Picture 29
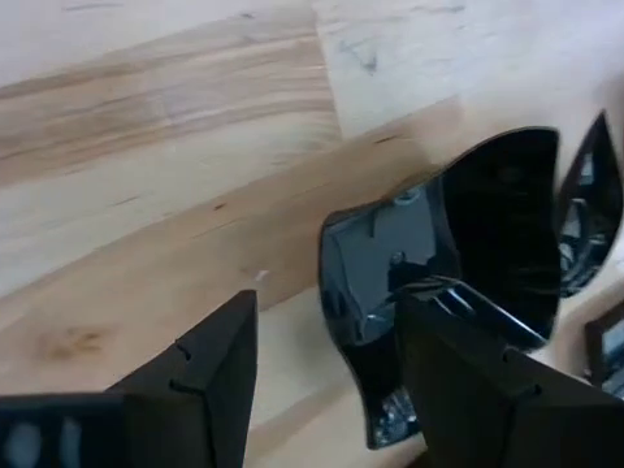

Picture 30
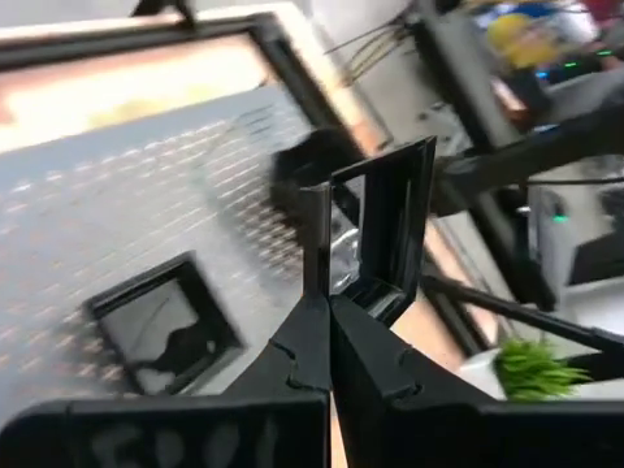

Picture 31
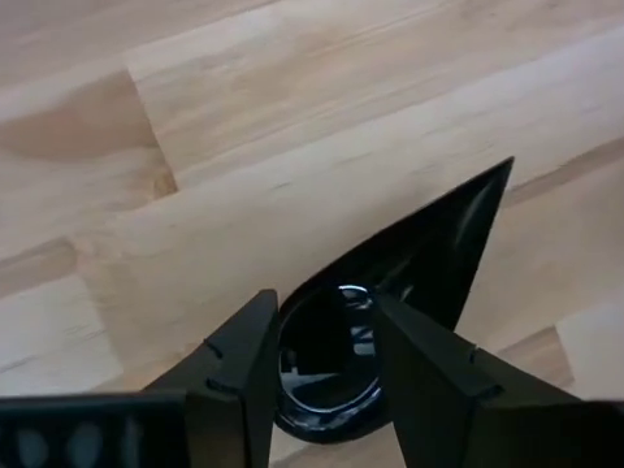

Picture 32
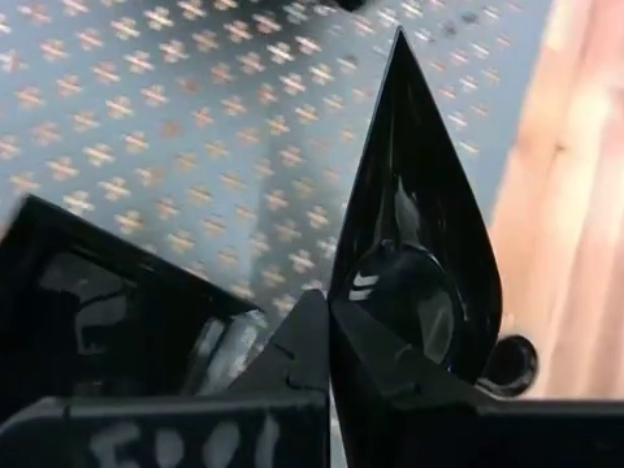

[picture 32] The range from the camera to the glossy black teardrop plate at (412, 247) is 119 mm.
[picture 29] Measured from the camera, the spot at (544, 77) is 166 mm away.
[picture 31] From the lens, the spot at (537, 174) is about 146 mm away.
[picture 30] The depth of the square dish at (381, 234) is 148 mm.
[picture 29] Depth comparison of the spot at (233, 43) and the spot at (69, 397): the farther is the spot at (233, 43).
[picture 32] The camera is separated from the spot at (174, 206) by 132 mm.
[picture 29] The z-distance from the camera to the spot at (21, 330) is 111 mm.
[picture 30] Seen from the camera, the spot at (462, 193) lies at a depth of 613 mm.
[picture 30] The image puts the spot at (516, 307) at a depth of 671 mm.
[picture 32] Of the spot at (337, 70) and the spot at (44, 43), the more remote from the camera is the spot at (337, 70).
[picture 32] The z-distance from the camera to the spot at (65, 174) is 122 mm.
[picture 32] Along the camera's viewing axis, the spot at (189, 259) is 132 mm out.
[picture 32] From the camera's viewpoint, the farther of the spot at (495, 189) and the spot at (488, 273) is the spot at (495, 189).
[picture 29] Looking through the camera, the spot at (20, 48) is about 93 mm away.
